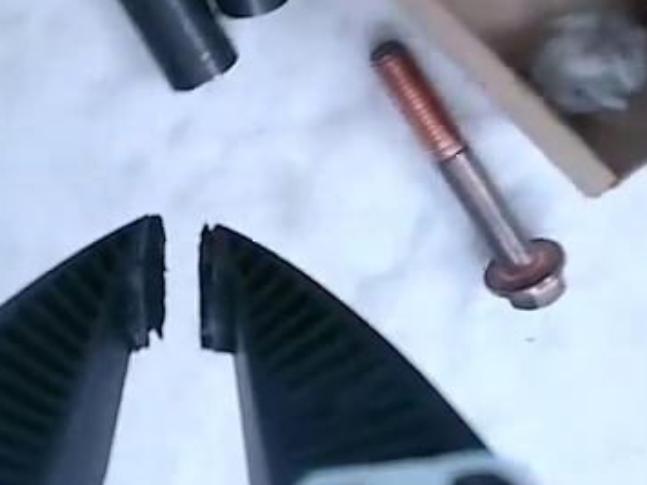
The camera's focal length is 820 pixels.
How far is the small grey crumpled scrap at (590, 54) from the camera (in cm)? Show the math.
Physical size ≈ 2.4 cm
Edges: (590, 9), (590, 113)
Size in the image = 113 - 9 = 104 px
Depth = focal length * physical size / size in the image = 820 * 2.4 / 104 = 18.9 cm
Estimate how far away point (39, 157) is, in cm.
21.0
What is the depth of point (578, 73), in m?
0.189
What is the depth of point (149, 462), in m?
0.246
